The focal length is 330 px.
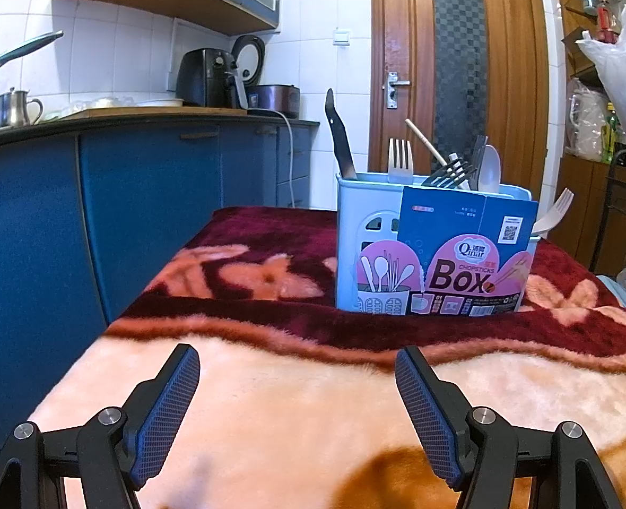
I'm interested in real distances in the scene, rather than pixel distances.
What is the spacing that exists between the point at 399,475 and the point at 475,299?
17.7 centimetres

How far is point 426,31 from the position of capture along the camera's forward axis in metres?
1.196

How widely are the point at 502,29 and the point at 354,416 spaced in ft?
5.548

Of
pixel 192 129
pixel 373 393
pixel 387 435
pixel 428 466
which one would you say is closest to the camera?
pixel 428 466

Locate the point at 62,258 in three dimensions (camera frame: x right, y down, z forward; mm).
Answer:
(-465, 4, 482)

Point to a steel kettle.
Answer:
(19, 108)

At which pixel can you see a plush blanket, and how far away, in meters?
(308, 409), 0.167 meters

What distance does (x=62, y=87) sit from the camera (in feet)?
2.441

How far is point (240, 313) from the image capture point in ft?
0.833

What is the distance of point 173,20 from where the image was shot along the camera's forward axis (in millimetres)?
1097

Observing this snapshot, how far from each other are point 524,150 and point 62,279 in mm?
1724

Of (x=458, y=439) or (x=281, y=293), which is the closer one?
(x=458, y=439)

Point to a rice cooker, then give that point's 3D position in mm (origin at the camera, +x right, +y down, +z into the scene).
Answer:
(276,97), at (-156, -698, 1333)

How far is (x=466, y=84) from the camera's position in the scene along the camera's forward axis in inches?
48.62

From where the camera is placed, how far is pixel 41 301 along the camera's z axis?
1.450 ft

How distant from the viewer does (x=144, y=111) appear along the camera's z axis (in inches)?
22.99

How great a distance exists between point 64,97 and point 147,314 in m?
1.036

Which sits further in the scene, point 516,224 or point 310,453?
point 516,224

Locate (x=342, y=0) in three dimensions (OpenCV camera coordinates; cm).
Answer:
(16.3, -126.9, 127.1)

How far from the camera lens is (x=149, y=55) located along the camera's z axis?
3.456 feet

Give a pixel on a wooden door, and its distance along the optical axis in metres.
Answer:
(457, 59), 1.205 metres

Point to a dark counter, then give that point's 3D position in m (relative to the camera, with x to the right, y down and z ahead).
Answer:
(96, 125), at (-0.407, -0.248, 0.487)
